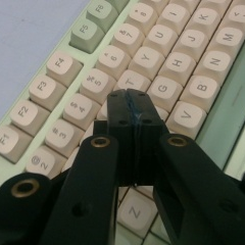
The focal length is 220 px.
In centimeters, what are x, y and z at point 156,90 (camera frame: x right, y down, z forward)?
(1.9, -1.8, 12.8)

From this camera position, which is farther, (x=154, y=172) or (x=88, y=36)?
(x=88, y=36)

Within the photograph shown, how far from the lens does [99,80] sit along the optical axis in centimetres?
13.2

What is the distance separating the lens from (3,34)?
21.5 cm

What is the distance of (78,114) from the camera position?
0.13 metres

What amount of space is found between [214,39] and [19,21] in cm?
18.4

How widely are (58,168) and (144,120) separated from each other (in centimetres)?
6.1

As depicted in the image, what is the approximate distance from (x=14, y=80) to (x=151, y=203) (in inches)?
6.16

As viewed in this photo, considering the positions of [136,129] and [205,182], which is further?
[136,129]

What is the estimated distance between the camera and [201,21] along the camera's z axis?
14.0 centimetres

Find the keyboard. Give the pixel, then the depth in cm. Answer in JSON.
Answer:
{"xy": [184, 65], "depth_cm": 13.1}

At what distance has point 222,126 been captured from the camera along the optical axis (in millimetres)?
117

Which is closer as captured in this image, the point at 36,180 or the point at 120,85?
the point at 36,180

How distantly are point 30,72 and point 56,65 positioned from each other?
0.07 m

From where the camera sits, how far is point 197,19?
14.1cm

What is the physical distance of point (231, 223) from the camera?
1.93 inches

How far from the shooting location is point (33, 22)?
0.699 ft

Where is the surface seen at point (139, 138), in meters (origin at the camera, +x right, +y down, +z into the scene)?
(0.006, 0.006, 0.086)
